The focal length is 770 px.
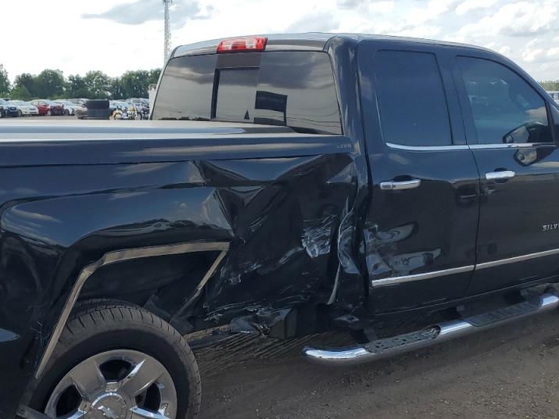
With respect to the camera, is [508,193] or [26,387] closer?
[26,387]

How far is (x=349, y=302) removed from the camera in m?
4.11

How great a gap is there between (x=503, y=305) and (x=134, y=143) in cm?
359

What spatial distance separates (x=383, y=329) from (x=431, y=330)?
0.58 meters

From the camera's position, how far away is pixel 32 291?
2836mm

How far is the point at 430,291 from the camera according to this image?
4475 millimetres

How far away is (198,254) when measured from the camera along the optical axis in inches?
139

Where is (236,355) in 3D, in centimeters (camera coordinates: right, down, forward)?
(-29, 97, 505)

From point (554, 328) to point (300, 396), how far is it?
94.8 inches

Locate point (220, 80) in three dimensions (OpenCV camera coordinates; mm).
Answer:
(-377, -810, 4869)

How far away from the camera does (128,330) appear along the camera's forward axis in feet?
10.3

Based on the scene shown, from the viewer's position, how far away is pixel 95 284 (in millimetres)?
3311

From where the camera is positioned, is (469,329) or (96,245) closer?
(96,245)

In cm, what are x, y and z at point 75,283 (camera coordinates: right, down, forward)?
(-81, 29, 299)

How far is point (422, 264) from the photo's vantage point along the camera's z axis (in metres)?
4.35

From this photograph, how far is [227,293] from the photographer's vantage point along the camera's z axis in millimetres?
3690

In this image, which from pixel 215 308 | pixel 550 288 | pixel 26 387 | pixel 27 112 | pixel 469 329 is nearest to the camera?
pixel 26 387

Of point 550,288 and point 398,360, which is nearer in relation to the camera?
point 398,360

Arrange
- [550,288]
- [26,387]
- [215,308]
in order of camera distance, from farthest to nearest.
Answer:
[550,288] > [215,308] > [26,387]

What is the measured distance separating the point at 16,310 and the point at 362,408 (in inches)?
89.0

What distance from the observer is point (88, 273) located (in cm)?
303

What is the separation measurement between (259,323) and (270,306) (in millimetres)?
108

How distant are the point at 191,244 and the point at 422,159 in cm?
155
